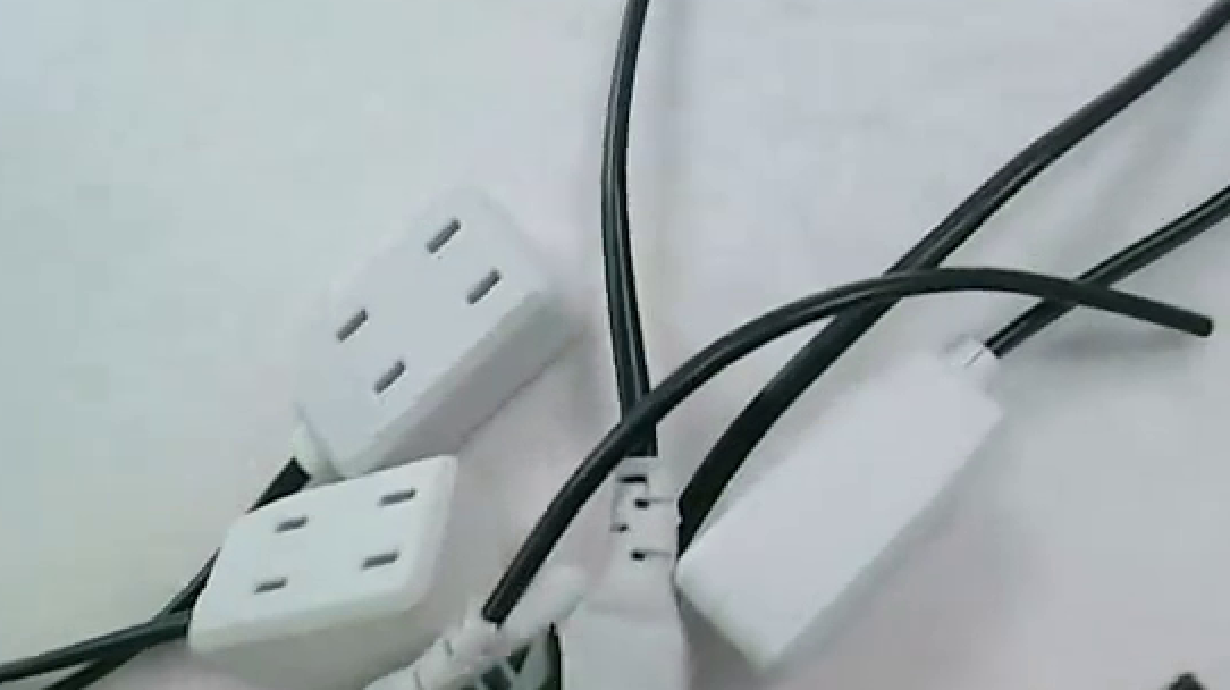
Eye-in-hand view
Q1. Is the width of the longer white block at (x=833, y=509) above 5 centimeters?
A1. No.

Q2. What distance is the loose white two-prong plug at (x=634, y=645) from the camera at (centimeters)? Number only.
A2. 14.8

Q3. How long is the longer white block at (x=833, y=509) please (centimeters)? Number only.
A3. 6.0

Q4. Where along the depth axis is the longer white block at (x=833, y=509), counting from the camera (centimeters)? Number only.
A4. 14.4

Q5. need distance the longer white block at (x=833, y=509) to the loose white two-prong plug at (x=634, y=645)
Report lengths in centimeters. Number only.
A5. 3.5

